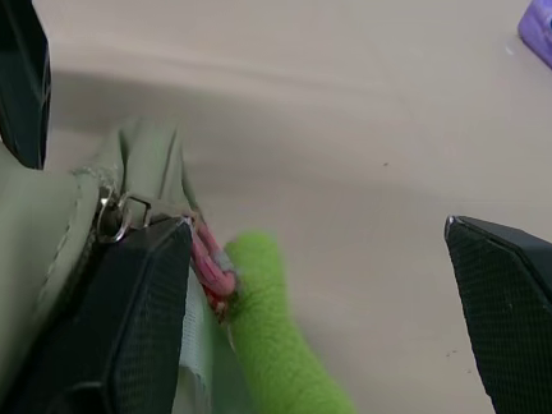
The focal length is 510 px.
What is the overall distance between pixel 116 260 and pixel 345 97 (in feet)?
1.14

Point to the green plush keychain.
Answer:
[285,368]

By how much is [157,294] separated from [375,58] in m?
0.42

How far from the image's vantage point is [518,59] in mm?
518

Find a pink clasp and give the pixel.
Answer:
[211, 257]

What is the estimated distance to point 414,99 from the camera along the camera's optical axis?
0.42 m

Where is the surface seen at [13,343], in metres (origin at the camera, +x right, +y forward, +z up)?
(-0.033, 0.063, -0.017)

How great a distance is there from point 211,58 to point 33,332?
1.172ft

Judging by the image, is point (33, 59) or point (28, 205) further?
point (33, 59)

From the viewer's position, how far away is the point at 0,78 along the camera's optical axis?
0.13 m

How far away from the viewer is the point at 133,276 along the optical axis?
7.0cm

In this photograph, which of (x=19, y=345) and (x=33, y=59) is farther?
(x=33, y=59)

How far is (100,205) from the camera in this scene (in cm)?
9.2

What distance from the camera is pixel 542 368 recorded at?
0.229ft

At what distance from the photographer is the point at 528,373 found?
2.87 inches

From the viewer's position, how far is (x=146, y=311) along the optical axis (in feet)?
0.23

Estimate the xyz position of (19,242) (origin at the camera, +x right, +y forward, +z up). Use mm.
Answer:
(-38, 75, -5)

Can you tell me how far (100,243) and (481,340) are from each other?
66mm
